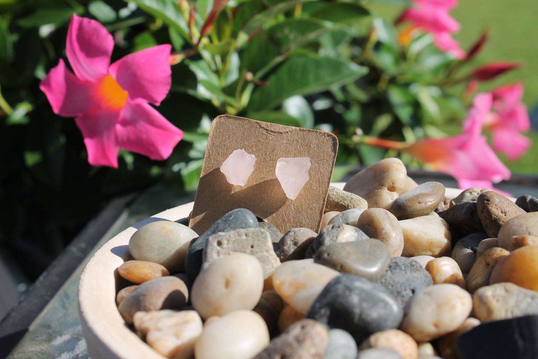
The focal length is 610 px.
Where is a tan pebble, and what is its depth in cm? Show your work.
Pixel: (228, 286)
Endpoints: (193, 305), (261, 267)
Size in the image = √((261 - 193)² + (305 - 267)²) = 78 px
Physical size ≈ 2.2 cm
Distance = focal length · physical size / size in the image = 610 · 2.2 / 78 = 17.2 cm
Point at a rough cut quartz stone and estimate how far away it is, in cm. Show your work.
Pixel: (292, 175)
Endpoints: (288, 198), (296, 157)
Size in the image = √((296 - 288)² + (198 - 157)²) = 42 px
Physical size ≈ 1.5 cm
Distance = focal length · physical size / size in the image = 610 · 1.5 / 42 = 21.8 cm
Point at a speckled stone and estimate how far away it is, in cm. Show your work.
Pixel: (356, 306)
Endpoints: (314, 301), (402, 313)
Size in the image = √((402 - 314)² + (313 - 301)²) = 89 px
Physical size ≈ 2.4 cm
Distance = focal length · physical size / size in the image = 610 · 2.4 / 89 = 16.4 cm
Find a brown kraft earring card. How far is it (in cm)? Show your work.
Pixel: (264, 174)
Endpoints: (199, 180), (333, 166)
Size in the image = √((333 - 199)² + (180 - 166)²) = 135 px
Physical size ≈ 4.9 cm
Distance = focal length · physical size / size in the image = 610 · 4.9 / 135 = 22.1 cm
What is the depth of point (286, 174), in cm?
21.9
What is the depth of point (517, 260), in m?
0.176
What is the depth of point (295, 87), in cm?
29.7
